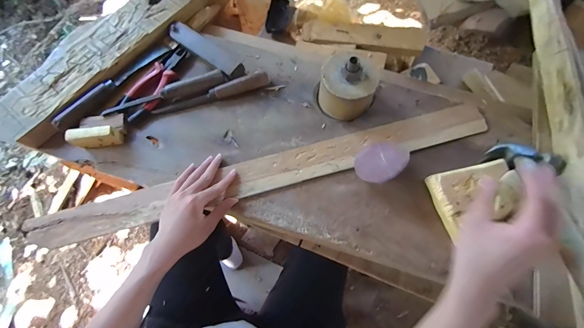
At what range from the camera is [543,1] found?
1.856 feet

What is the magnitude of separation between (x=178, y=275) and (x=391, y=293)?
799 mm

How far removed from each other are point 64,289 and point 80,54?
3.805 ft

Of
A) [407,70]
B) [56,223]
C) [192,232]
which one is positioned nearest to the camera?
[192,232]

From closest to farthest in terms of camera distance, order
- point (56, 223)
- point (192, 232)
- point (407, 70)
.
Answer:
point (192, 232) → point (56, 223) → point (407, 70)

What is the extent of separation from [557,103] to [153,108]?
29.80 inches

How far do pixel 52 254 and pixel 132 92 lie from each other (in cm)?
131.2

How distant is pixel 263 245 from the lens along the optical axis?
1.165m

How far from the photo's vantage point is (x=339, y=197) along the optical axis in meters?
0.487

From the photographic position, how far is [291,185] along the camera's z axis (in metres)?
0.497

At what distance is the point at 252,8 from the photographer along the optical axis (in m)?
0.848

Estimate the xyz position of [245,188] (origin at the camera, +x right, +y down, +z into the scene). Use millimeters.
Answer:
(-83, 43, 493)

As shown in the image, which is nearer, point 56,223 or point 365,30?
point 56,223

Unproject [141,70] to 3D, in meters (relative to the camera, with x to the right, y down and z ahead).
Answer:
(-0.314, -0.195, 0.580)

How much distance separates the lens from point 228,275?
1018 millimetres

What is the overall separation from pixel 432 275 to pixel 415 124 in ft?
0.868

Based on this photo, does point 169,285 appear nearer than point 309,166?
No

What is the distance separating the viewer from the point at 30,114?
1.710 ft

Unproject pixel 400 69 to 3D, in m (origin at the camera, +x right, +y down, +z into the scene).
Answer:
(0.260, -0.227, 0.667)

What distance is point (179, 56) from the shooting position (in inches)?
23.22

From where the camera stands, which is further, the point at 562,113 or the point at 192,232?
the point at 562,113

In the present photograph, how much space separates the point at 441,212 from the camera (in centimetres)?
44.2

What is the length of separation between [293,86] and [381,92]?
178 millimetres
